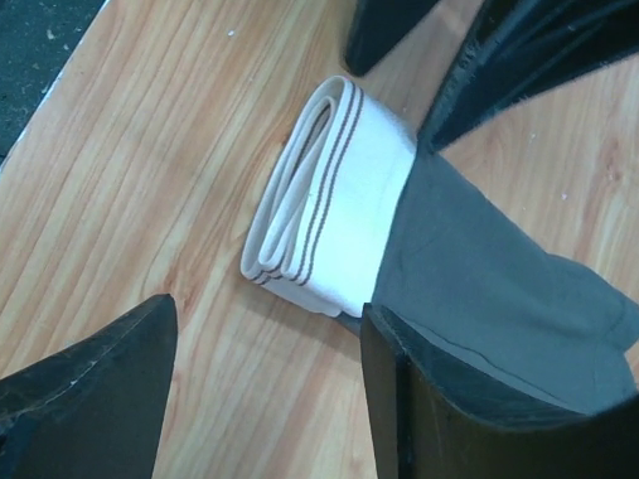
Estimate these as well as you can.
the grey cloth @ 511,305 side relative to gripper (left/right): right
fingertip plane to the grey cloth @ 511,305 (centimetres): 5.5
